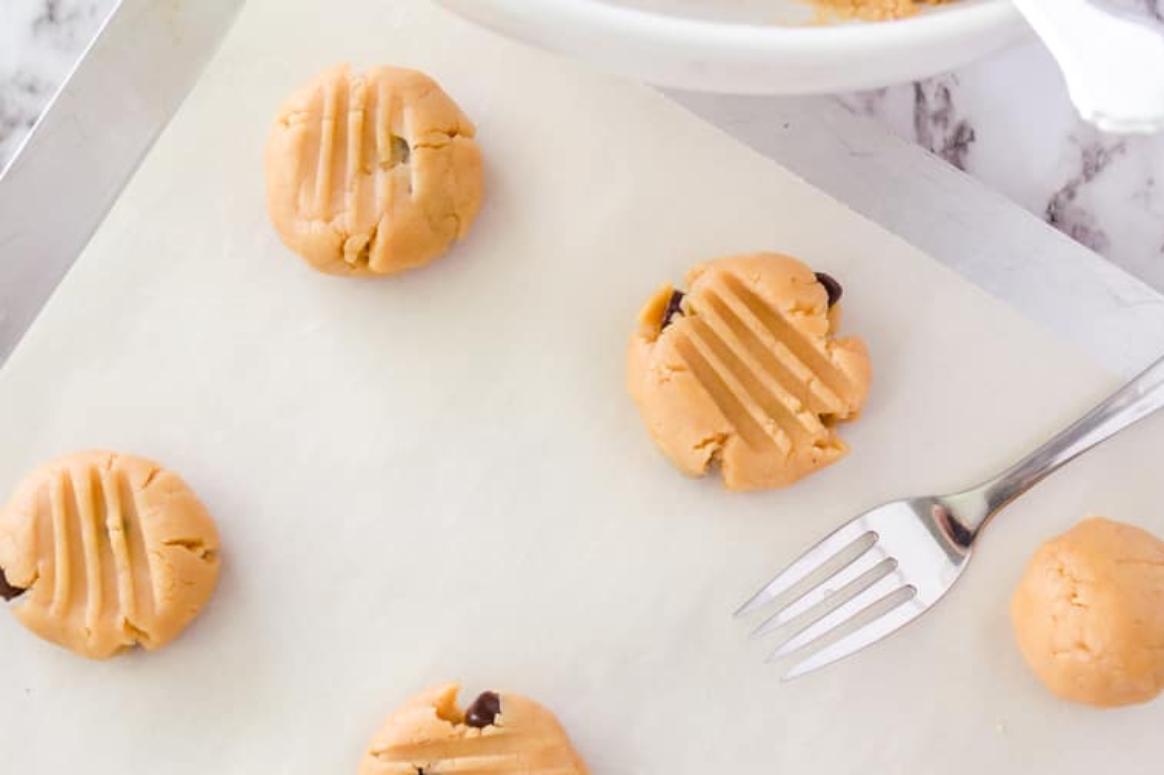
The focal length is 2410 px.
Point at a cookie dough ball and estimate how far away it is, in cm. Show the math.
Location: (748, 371)
Edges: (643, 311), (846, 445)
Apparent span = √((846 − 643)² + (445 − 311)²) = 243 px
Actual span ≈ 5.0 cm
Depth = focal length × actual span ÷ apparent span = 2410 × 5.0 ÷ 243 = 49.6 cm
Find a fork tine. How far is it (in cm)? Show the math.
Location: (811, 562)
Edges: (738, 615), (869, 518)
Apparent span = √((869 − 738)² + (615 − 518)²) = 163 px
Actual span ≈ 3.4 cm
Depth = focal length × actual span ÷ apparent span = 2410 × 3.4 ÷ 163 = 50.3 cm
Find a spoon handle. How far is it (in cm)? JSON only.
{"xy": [1049, 2], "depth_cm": 39.7}
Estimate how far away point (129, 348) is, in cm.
50.7
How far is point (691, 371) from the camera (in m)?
0.492
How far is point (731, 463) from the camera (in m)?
0.493
